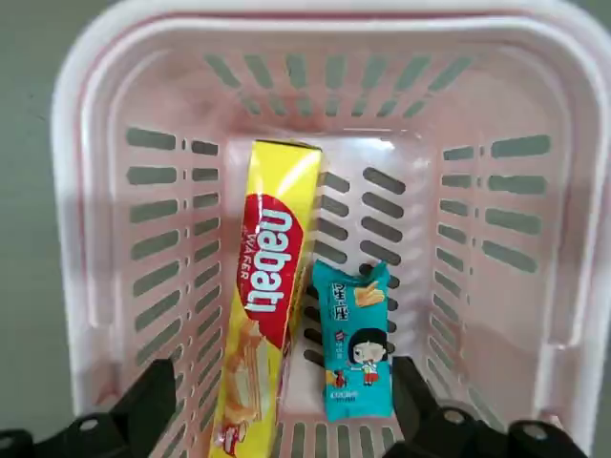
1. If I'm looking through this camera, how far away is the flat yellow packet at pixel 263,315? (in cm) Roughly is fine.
Roughly 19 centimeters.
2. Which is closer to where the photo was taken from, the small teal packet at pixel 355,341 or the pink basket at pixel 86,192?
The closer one is the pink basket.
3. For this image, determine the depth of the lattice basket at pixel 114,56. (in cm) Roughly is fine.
It's about 13 centimeters away.
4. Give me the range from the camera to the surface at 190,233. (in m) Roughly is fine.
Maybe 0.22 meters.
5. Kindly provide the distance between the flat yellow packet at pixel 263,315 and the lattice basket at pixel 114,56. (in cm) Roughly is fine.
Somewhere around 13 centimeters.
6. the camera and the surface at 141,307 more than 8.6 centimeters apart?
yes
